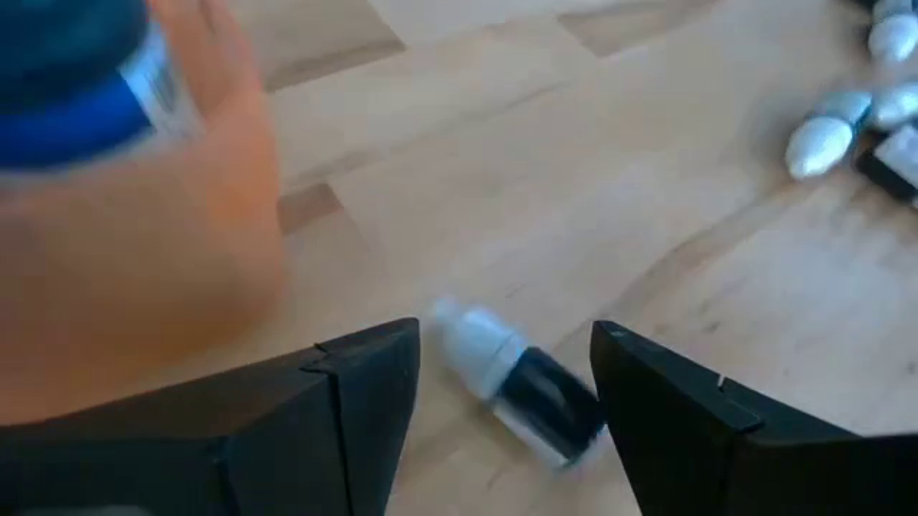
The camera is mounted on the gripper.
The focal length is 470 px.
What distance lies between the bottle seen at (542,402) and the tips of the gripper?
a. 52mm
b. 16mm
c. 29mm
b.

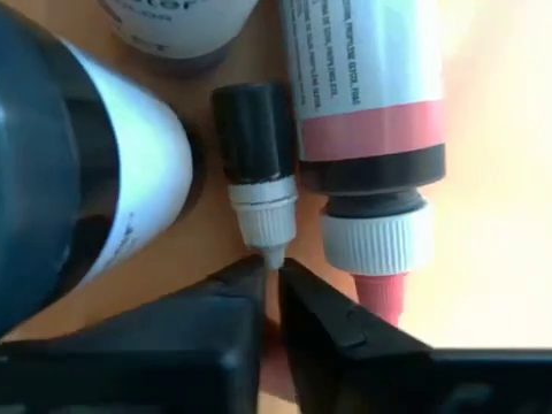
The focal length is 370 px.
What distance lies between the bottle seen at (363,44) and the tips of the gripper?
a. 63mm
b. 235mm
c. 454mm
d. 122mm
a.

